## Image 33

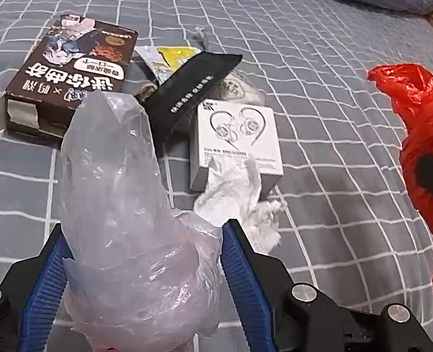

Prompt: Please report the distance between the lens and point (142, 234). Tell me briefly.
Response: It's about 8.4 cm away.

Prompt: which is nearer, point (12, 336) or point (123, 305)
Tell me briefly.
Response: Point (12, 336) sits closer.

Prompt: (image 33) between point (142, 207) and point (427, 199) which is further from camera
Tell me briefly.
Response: That's point (427, 199).

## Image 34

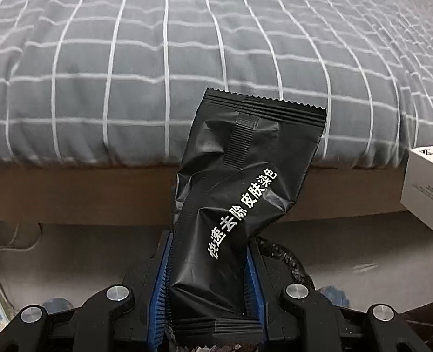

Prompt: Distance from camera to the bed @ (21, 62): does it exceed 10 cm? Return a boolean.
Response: true

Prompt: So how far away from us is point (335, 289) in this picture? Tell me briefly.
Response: Approximately 63.2 cm.

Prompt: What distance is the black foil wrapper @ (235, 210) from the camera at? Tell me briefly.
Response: The camera is 10.1 cm from the black foil wrapper @ (235, 210).

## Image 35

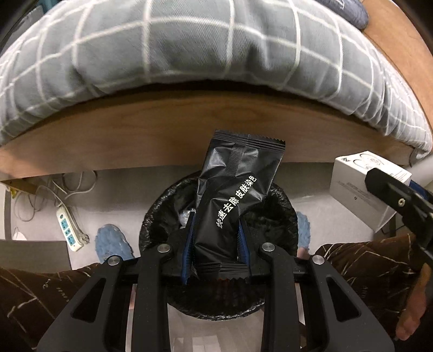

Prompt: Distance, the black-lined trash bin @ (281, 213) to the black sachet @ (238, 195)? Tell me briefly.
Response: roughly 22.7 cm

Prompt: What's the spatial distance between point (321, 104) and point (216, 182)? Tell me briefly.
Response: Best guess: 15.7 cm.

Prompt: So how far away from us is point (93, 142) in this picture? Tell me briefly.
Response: It's about 17.0 cm away.

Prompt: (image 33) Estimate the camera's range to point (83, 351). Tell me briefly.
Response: Estimated at 17.0 cm.

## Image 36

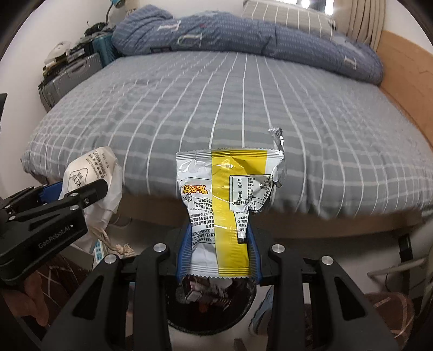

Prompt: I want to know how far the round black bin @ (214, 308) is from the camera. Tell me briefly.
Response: It's roughly 41.3 cm from the lens.

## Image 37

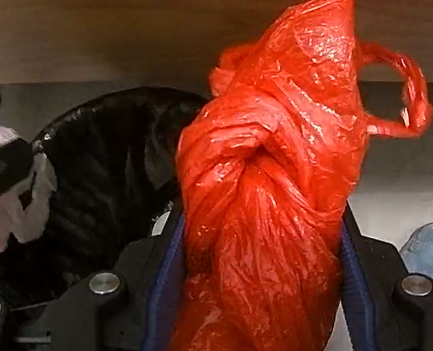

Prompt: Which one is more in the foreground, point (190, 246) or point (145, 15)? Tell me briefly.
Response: Point (190, 246), I think.

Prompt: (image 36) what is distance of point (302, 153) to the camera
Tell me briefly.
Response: 23.8 cm or so.

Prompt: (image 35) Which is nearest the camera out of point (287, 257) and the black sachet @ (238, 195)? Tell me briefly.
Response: Point (287, 257) sits closer.

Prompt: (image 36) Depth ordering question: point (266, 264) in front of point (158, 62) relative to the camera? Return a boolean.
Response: true

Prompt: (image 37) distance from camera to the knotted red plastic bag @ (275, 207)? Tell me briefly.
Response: About 9.4 cm.

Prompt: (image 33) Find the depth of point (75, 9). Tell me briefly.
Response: Around 43.8 cm.

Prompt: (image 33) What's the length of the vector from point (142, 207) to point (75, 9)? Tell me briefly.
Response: Just about 48.0 cm.

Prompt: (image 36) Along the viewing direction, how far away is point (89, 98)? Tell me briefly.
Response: Close to 39.7 cm.

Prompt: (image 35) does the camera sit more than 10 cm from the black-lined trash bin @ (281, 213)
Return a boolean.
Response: true

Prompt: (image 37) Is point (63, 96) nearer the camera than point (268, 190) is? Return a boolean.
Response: false

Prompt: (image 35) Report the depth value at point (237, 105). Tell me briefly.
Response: Looks like 14.7 cm.

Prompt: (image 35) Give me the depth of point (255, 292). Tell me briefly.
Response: About 26.5 cm from the camera.

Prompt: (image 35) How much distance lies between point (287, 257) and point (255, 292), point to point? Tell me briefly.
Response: About 27.7 cm.

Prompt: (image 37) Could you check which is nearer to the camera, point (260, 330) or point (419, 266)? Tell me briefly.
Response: Closer: point (260, 330)

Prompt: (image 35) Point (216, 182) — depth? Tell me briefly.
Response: Close to 11.3 cm.

